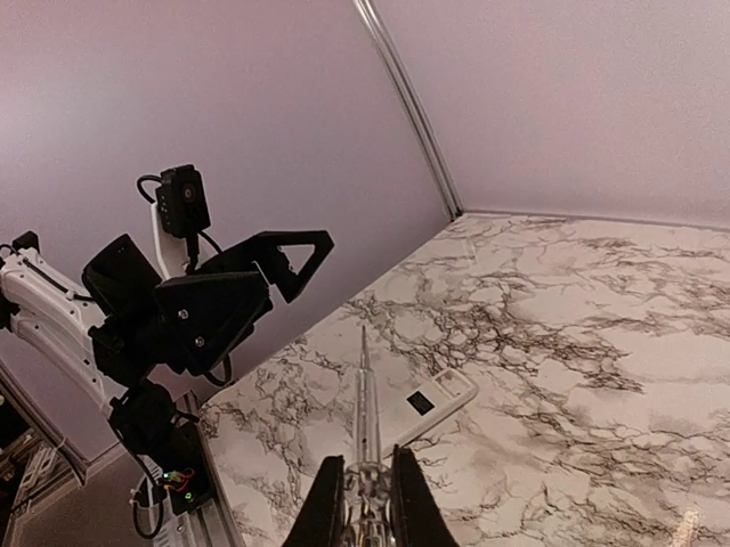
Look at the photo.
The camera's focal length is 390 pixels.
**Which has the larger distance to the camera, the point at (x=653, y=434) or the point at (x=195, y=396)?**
point at (x=195, y=396)

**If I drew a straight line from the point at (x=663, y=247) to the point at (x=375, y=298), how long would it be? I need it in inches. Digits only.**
19.4

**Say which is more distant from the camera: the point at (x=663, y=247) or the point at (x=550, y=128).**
point at (x=550, y=128)

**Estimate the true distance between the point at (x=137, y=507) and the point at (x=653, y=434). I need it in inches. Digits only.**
25.5

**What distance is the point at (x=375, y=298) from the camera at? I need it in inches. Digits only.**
28.2

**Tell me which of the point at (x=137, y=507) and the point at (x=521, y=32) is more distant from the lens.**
point at (x=521, y=32)

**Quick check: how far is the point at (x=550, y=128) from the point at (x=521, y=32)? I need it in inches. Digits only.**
7.1

